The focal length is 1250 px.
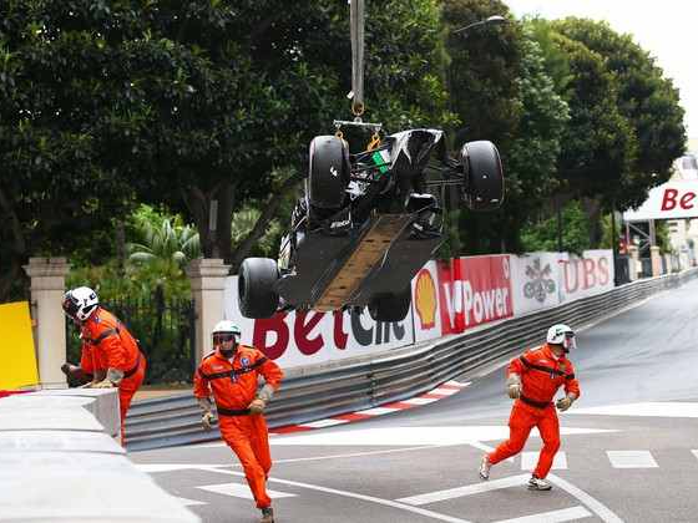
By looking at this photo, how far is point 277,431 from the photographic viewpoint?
19279mm

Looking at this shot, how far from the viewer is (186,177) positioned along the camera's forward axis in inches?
898

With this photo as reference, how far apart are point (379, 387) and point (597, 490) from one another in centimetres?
1016

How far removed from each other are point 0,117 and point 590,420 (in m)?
10.0

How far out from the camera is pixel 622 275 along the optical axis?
6310 centimetres

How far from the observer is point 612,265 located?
55935 millimetres

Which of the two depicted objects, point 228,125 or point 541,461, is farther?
point 228,125

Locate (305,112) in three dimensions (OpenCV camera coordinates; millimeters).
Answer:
(-784, -2716, 22744)

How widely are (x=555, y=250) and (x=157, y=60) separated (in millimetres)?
34069

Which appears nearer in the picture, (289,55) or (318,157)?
(318,157)

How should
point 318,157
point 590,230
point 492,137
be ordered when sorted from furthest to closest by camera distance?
point 590,230, point 492,137, point 318,157

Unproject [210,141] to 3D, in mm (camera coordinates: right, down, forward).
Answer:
(-2351, -2035, 21121)

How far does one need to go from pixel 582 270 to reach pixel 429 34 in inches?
1009

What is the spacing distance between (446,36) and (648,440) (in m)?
20.9

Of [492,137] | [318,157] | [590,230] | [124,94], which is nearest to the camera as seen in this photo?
[318,157]

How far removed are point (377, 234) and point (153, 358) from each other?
10.5 m

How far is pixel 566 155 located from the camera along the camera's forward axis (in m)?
47.9

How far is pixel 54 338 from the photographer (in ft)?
63.9

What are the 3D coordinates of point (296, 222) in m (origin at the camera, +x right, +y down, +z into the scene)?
(-0.57, -0.43, 13.51)

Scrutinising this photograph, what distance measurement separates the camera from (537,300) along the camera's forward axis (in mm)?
40373

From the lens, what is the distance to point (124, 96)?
19790mm

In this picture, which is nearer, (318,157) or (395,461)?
(318,157)

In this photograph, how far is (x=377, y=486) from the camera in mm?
12662
